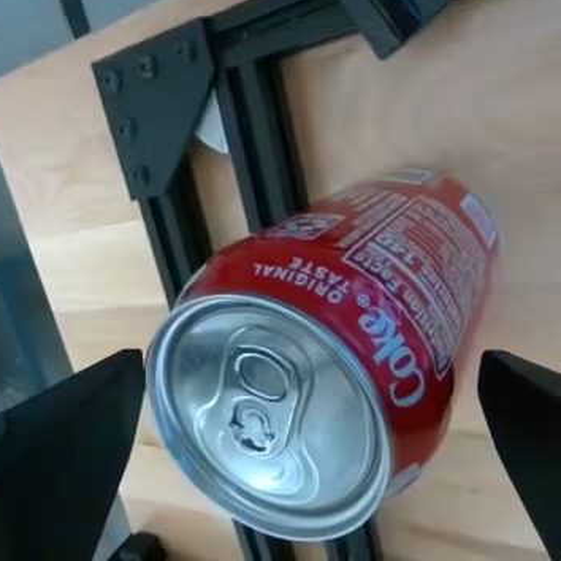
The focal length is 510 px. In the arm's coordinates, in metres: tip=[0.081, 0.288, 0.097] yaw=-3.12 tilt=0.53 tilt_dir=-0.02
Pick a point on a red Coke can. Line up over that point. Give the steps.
Red Coke can: pixel (328, 393)
Where the gripper would land: (308, 370)
Error right in the image ≈ 0.010 m
Error up in the image ≈ 0.005 m, ignoring height (the point only appears below the landing spot because of the viewpoint)
Image right, in the arm's axes = (cos(yaw), sin(yaw)) = (cos(-3.12), sin(-3.12)) = (-1.000, -0.022)
Image up, in the arm's axes = (-sin(yaw), cos(yaw)) = (0.022, -1.000)
Move = error right * image right + error up * image up = 0.010 * (-1.000, -0.022) + 0.005 * (0.022, -1.000) = (-0.010, -0.005) m
Target = tip + move = (0.081, 0.288) + (-0.010, -0.005) = (0.071, 0.283) m
Length of the move = sqrt((-0.010)^2 + (-0.005)^2) = 0.011 m
Lined up to begin with (within 0.02 m)? 0.011 < 0.02, so yes
